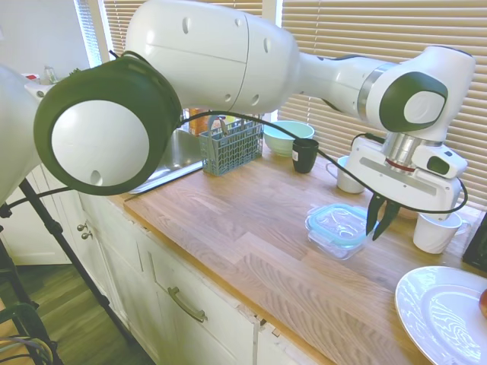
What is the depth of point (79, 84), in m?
0.226
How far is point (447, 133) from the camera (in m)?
0.471
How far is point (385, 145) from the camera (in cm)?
51.9
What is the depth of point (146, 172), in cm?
25.5
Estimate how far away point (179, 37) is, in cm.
27.0
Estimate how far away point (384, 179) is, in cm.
54.5
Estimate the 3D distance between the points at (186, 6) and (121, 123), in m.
0.135
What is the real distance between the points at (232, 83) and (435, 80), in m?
0.289
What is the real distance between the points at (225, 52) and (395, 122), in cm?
26.5
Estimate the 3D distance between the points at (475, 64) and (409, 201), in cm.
22.6
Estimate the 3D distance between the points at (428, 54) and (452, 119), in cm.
11.1
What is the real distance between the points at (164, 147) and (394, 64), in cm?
34.8
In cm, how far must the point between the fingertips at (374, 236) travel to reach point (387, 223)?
4.5
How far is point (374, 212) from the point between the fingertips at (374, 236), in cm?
5.4
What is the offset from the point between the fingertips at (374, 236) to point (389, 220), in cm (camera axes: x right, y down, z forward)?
1.1, -3.6, -4.1
